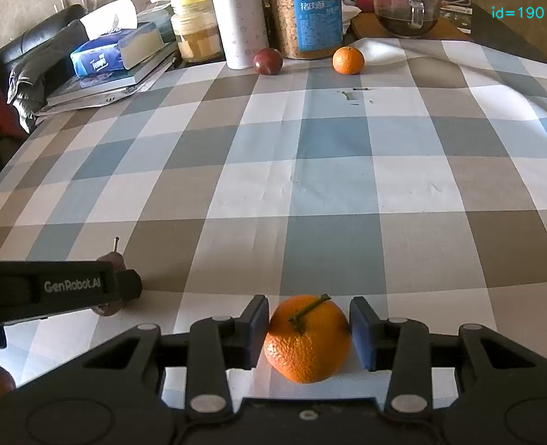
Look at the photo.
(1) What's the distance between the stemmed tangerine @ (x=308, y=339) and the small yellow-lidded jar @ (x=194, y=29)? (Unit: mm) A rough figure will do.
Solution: 474 millimeters
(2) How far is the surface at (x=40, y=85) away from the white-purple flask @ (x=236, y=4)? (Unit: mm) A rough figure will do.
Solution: 567 millimeters
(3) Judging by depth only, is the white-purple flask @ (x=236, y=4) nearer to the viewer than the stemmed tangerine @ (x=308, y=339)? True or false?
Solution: false
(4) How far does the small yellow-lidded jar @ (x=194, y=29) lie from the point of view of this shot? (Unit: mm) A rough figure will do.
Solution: 442 millimeters
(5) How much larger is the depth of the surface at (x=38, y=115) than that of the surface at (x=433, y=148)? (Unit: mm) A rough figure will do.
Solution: 260 millimeters
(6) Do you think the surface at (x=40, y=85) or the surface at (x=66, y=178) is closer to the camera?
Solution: the surface at (x=66, y=178)
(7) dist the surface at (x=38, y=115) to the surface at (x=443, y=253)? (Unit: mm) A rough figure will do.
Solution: 690 millimeters
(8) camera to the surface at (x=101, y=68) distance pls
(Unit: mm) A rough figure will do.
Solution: 500 millimeters
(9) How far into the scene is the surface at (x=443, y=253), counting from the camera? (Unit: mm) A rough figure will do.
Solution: 196 millimeters
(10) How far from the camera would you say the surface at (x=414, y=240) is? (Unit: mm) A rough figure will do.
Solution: 207 millimeters
